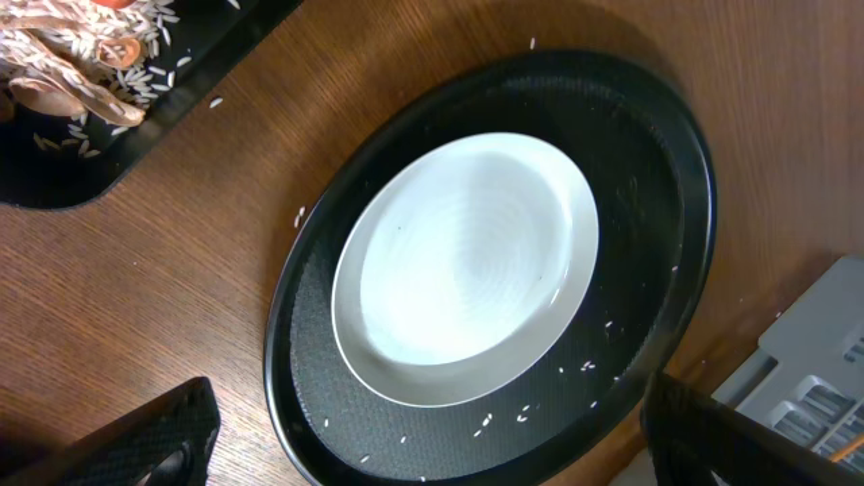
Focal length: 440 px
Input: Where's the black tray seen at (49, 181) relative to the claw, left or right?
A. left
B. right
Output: A
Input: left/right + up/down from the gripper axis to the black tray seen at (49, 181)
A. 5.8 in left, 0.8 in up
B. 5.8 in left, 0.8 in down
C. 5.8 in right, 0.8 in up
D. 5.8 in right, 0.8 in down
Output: A
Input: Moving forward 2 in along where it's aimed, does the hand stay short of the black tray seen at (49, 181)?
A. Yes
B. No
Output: A
